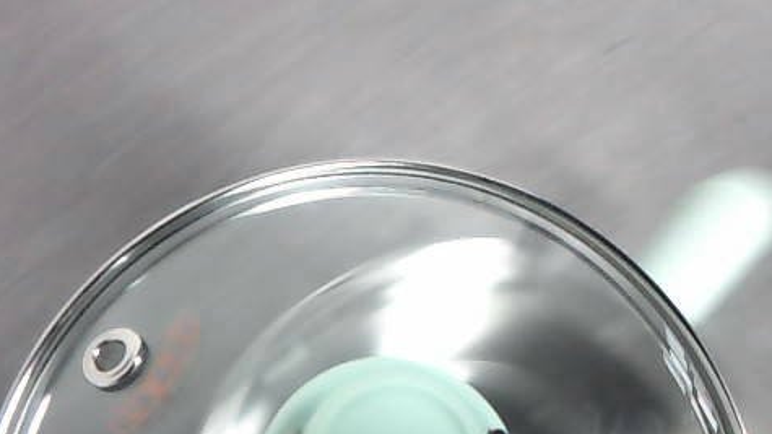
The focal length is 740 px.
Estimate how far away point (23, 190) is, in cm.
38.3
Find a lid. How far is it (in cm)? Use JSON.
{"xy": [481, 314], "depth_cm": 17.7}
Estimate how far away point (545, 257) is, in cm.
17.3
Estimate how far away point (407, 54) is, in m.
0.434
